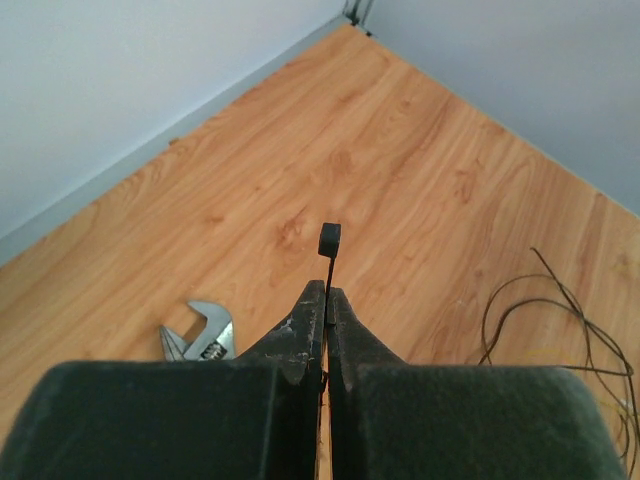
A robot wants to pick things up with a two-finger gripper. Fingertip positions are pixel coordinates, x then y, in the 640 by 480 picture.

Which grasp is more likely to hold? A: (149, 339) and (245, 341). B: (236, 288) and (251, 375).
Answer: A

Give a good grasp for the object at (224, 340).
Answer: [[198, 290], [199, 371]]

